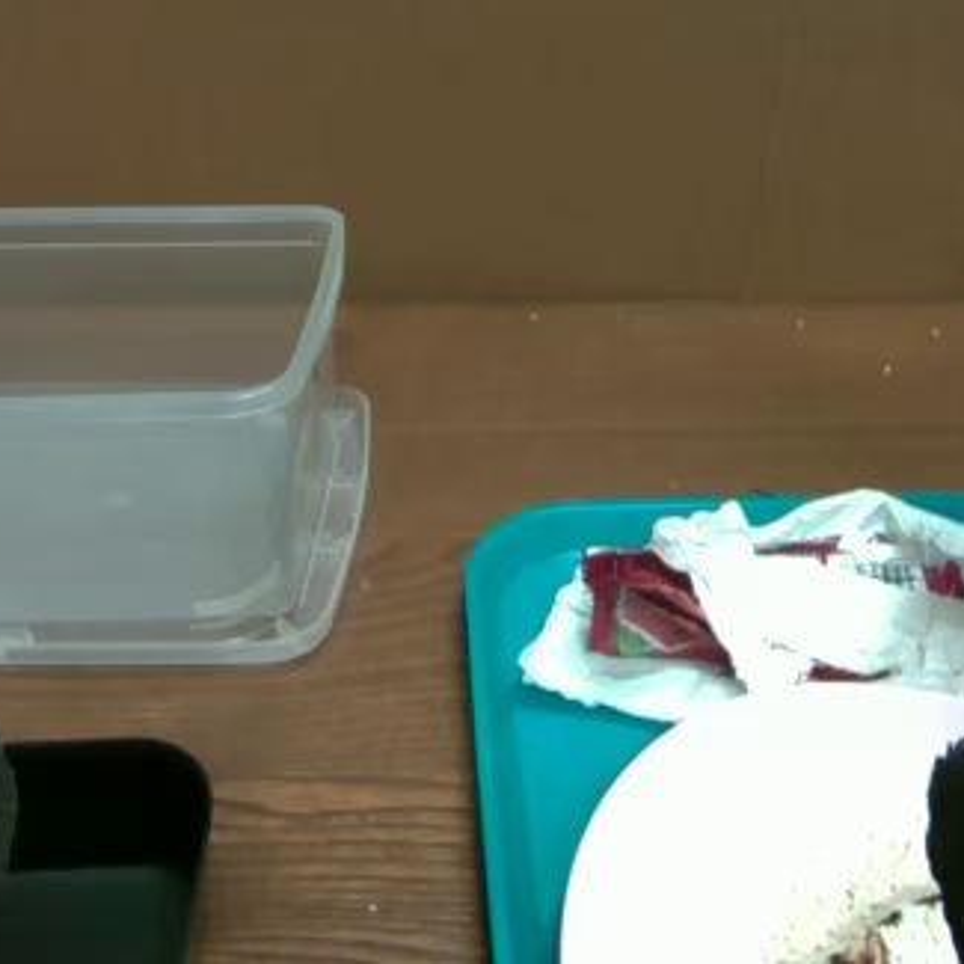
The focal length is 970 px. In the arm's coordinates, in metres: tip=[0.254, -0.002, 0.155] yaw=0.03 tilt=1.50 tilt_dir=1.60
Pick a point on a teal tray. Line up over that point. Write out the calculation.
Teal tray: at (556, 745)
Where the gripper would land: below the picture
Offset right in the picture ≈ 0.027 m
Offset up in the picture ≈ 0.147 m
Picture right, in the arm's axes = (cos(yaw), sin(yaw)) = (cos(0.03), sin(0.03)) = (1.000, 0.030)
Picture up, in the arm's axes = (-sin(yaw), cos(yaw)) = (-0.030, 1.000)
Move = offset right × picture right + offset up × picture up = 0.027 × (1.000, 0.030) + 0.147 × (-0.030, 1.000) = (0.023, 0.148) m
Target = tip + move = (0.254, -0.002) + (0.023, 0.148) = (0.277, 0.146) m
Length of the move = √(0.023² + 0.148²) = 0.150 m
Lined up already (within 0.02 m)? 0.150 ≥ 0.02, so no
